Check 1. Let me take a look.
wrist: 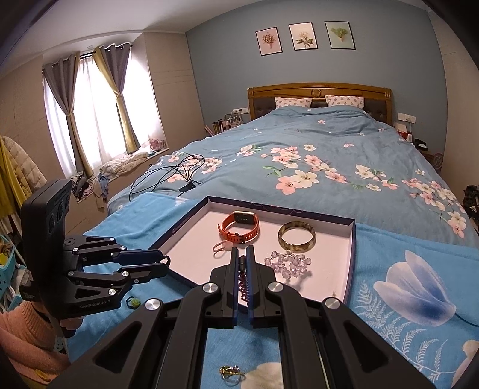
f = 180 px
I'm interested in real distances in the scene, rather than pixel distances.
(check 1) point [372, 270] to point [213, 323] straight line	24.4 centimetres
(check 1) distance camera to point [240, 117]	242.5 centimetres
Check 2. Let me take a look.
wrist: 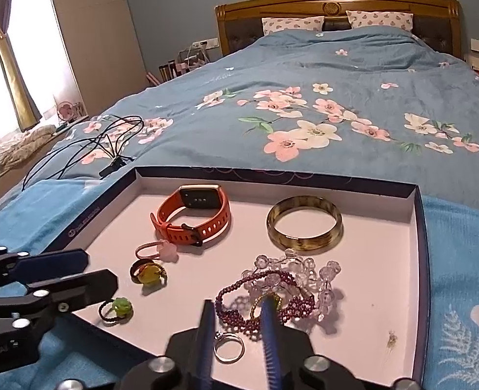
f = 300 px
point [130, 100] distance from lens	123.4 centimetres
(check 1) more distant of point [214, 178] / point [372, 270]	point [214, 178]
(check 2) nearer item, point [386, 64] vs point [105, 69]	point [386, 64]
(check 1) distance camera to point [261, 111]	213.2 centimetres
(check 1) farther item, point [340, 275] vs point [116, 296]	point [340, 275]
